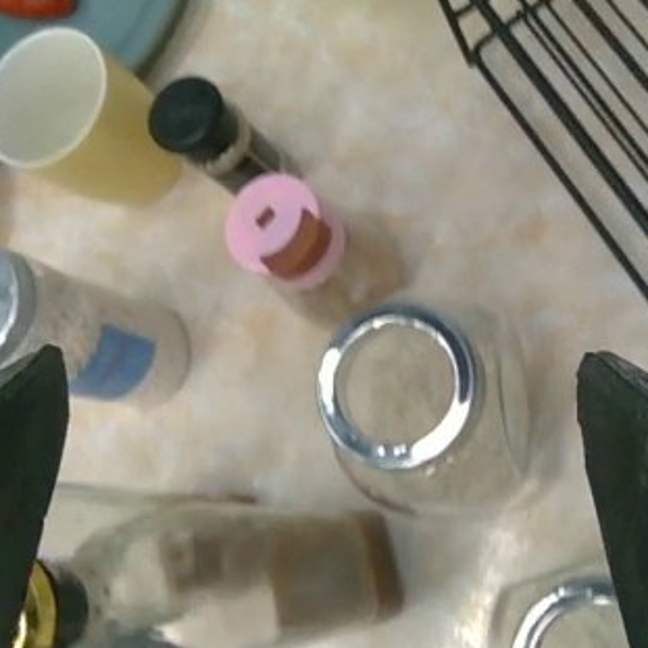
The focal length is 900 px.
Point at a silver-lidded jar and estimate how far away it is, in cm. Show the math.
Position in the image: (419, 365)
Edges: (422, 305), (422, 511)
Size in pixels = 511 − 305 = 206 px
Physical size ≈ 9.1 cm
Distance = focal length × physical size ÷ size in pixels = 900 × 9.1 ÷ 206 = 39.8 cm
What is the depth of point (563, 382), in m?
0.445
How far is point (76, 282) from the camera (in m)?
0.438
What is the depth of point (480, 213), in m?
0.485
